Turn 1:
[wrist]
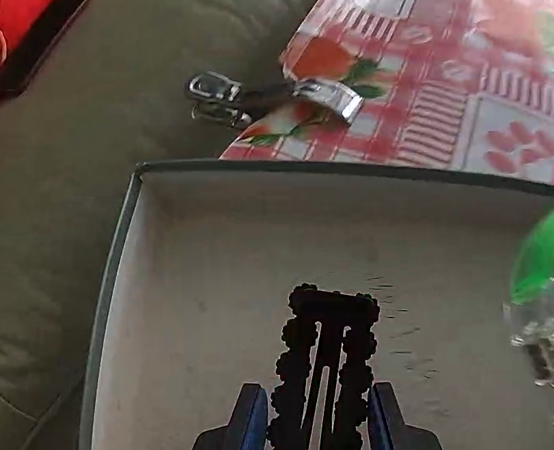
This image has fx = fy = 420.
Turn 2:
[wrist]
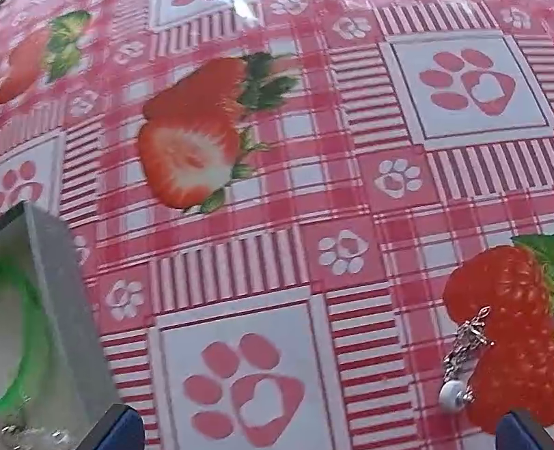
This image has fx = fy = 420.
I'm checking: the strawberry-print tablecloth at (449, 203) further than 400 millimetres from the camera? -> No.
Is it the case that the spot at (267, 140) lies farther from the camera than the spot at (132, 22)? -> No.
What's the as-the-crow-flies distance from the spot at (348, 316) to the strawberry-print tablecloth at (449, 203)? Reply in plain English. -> Somewhere around 64 millimetres.
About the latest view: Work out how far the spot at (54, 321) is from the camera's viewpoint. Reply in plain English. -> Somewhere near 145 millimetres.
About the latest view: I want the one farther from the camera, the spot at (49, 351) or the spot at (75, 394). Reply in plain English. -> I'd go with the spot at (49, 351).
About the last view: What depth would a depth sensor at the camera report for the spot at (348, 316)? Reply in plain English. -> 158 millimetres.
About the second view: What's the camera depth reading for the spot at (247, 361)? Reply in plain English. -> 159 millimetres or so.
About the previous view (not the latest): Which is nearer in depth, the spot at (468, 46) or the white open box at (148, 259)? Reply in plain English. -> The white open box at (148, 259), it seems.
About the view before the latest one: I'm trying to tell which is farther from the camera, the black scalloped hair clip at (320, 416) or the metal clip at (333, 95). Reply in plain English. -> The metal clip is further.
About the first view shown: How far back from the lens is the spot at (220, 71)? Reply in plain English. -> Its depth is about 370 millimetres.
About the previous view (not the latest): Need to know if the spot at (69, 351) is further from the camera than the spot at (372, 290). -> Yes.
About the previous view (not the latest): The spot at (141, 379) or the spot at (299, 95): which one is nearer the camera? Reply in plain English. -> That would be the spot at (141, 379).
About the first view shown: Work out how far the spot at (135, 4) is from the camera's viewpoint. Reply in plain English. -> The camera is 433 millimetres from the spot at (135, 4).
